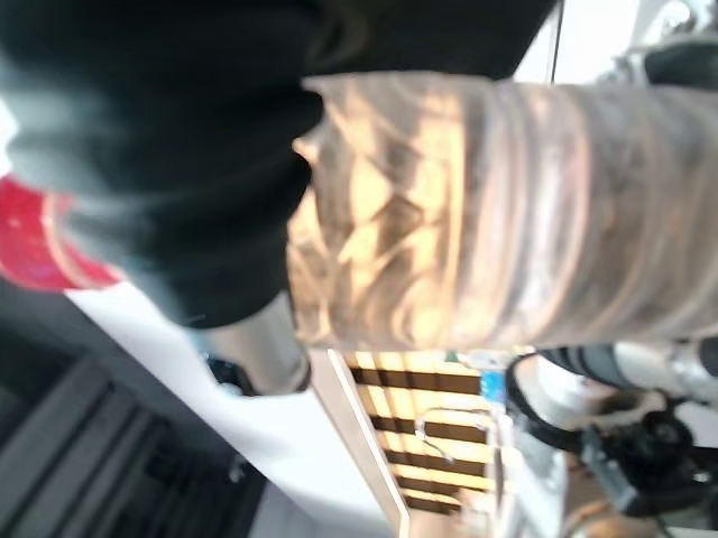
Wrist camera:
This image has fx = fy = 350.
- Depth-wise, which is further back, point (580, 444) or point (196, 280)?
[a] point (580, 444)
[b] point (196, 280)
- a
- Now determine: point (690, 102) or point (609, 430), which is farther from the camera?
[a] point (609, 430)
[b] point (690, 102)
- a
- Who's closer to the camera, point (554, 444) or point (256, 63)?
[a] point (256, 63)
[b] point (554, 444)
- a
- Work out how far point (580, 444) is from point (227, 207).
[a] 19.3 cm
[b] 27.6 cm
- b
